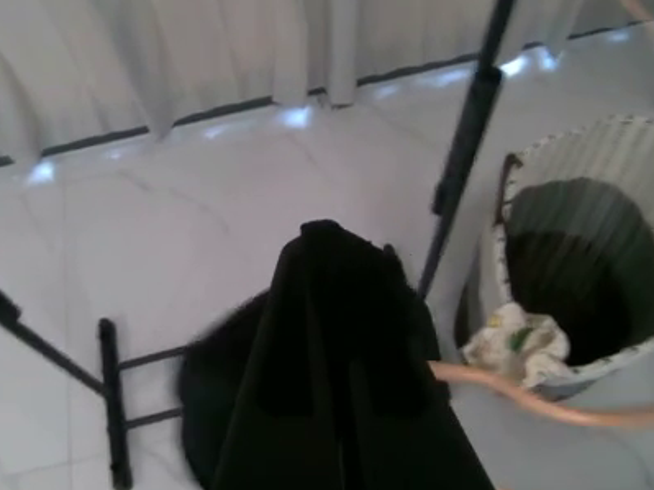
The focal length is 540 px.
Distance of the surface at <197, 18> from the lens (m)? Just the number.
1.37
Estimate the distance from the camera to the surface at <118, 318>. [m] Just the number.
1.27
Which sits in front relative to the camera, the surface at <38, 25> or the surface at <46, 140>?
surface at <38, 25>
